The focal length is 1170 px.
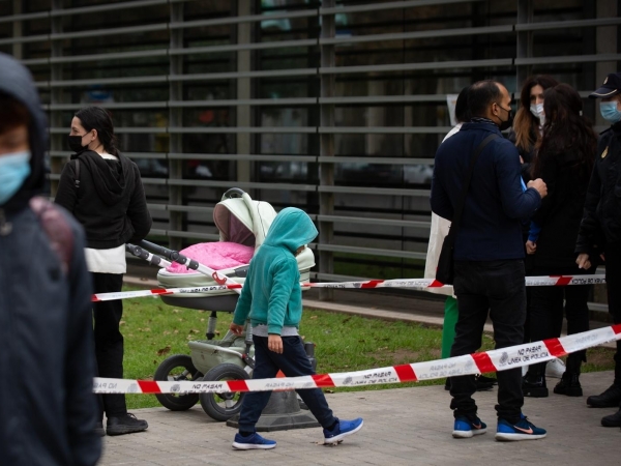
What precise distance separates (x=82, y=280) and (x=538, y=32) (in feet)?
33.1

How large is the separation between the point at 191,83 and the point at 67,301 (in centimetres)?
1374

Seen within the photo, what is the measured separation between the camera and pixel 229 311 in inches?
308

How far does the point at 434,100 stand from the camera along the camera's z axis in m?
13.2

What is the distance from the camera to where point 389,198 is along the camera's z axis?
46.6 ft

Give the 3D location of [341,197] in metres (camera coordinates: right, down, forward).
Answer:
(0.38, -0.45, 14.71)

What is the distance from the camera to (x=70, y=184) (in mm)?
7067

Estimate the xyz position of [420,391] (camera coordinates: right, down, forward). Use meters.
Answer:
(0.81, 1.17, 8.69)

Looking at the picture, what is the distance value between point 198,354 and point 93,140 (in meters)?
1.63

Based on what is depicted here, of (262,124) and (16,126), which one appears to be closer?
(16,126)

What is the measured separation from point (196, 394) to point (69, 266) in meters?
5.06

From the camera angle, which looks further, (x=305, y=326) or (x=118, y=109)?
(x=118, y=109)

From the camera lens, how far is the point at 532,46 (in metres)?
11.7

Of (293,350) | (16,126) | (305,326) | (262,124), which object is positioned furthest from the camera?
(262,124)

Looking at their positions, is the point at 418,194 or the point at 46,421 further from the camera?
the point at 418,194

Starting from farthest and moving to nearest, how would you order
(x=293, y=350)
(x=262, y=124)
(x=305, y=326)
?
(x=262, y=124), (x=305, y=326), (x=293, y=350)

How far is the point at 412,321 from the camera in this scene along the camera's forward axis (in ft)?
39.6

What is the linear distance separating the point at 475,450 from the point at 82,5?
12947 millimetres

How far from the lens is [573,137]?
8075 millimetres

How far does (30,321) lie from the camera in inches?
108

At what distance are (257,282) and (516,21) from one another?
672 cm

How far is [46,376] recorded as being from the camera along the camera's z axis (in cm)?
279

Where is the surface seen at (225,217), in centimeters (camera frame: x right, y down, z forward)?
(-61, -11, 831)
